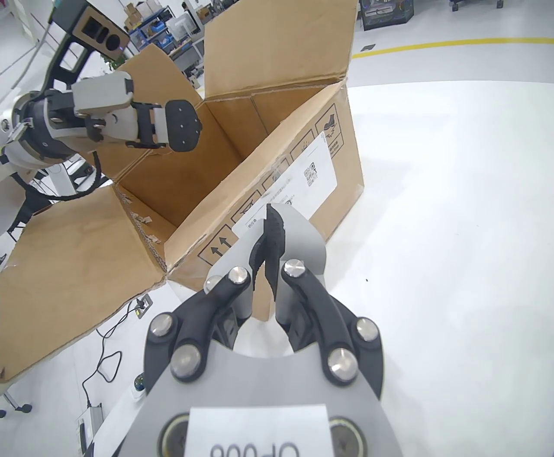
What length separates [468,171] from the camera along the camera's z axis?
0.254 meters

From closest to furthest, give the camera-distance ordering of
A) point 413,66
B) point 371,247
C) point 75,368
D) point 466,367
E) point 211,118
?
point 466,367 → point 371,247 → point 211,118 → point 75,368 → point 413,66

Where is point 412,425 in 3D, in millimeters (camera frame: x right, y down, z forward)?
(115, 172, 153)

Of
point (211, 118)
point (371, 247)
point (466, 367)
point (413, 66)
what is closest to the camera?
point (466, 367)

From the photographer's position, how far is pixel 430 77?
1303 millimetres

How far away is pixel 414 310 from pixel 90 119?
1.117 feet

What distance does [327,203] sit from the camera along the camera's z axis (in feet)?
0.834

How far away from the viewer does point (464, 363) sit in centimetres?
16.1

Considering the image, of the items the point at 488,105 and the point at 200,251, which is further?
the point at 488,105

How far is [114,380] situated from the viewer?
38.01 inches

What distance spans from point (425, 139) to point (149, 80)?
0.438 m

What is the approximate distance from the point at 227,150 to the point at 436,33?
7.614ft

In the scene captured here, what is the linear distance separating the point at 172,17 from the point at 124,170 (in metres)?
6.347

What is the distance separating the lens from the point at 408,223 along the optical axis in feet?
0.829

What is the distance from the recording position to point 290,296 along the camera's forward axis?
82 mm

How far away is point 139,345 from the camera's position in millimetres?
1035

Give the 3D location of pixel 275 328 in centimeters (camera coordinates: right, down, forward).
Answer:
(0.1, 13.6, 25.1)

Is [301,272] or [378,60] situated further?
[378,60]

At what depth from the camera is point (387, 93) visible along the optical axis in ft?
1.343

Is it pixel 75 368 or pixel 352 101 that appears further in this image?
pixel 75 368

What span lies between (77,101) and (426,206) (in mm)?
363

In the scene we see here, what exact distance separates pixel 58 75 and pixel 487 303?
493 millimetres

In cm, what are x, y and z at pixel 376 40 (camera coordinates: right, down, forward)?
(99.1, -171.3, 190.7)
